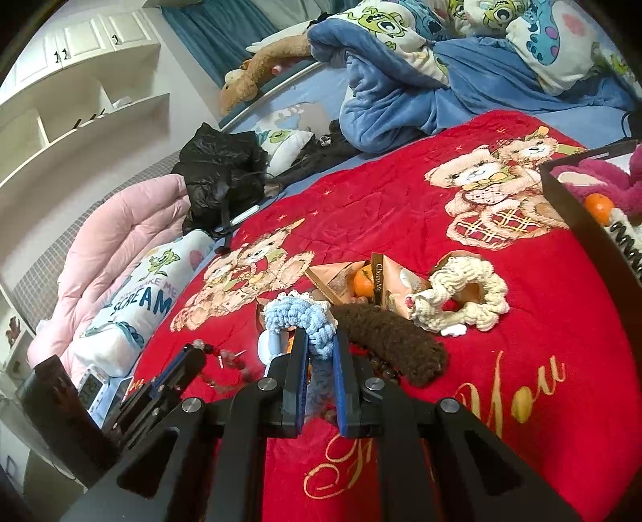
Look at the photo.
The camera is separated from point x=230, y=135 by 116.8 centimetres.
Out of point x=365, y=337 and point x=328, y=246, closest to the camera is point x=365, y=337.
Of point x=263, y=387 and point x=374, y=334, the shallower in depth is point x=263, y=387.
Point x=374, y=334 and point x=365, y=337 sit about 0.7 centimetres from each other.
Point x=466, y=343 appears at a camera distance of 14.4 centimetres.
